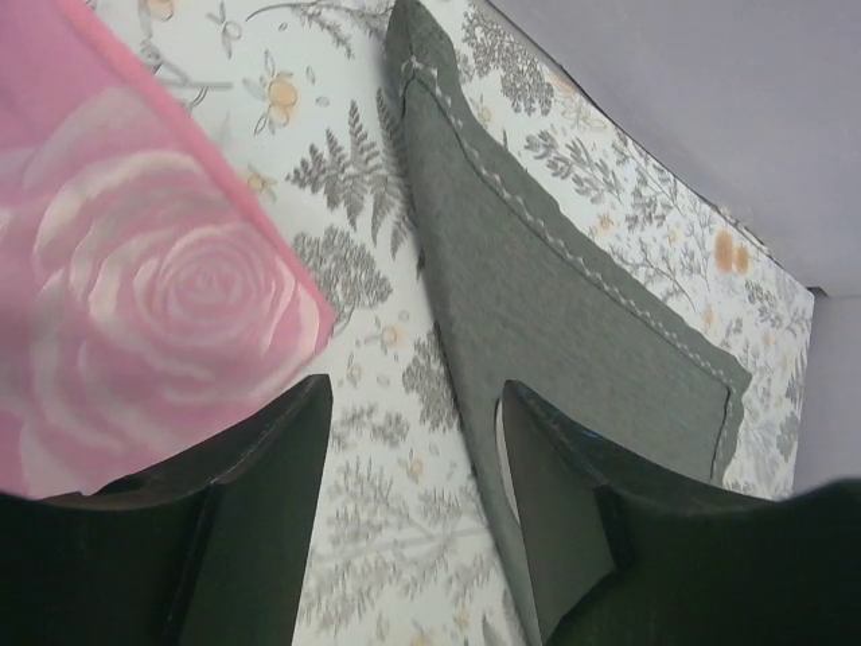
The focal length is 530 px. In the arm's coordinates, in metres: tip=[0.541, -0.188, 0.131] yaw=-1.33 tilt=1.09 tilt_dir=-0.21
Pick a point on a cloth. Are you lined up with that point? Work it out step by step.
Cloth: at (163, 312)
Going straight down, the gripper lands at: (267, 378)
Gap right in the picture ≈ -0.046 m
Gap up in the picture ≈ 0.025 m
Picture right, in the arm's axes = (cos(yaw), sin(yaw)) = (cos(-1.33), sin(-1.33)) = (0.238, -0.971)
Picture up, in the arm's axes = (-sin(yaw), cos(yaw)) = (0.971, 0.238)
Move = gap right × picture right + gap up × picture up = -0.046 × (0.238, -0.971) + 0.025 × (0.971, 0.238) = (0.013, 0.051) m
Goal = tip + move = (0.541, -0.188) + (0.013, 0.051) = (0.554, -0.137) m
Length of the move = √(0.013² + 0.051²) = 0.053 m
Lined up (within 0.02 m)? 0.053 ≥ 0.02, so no
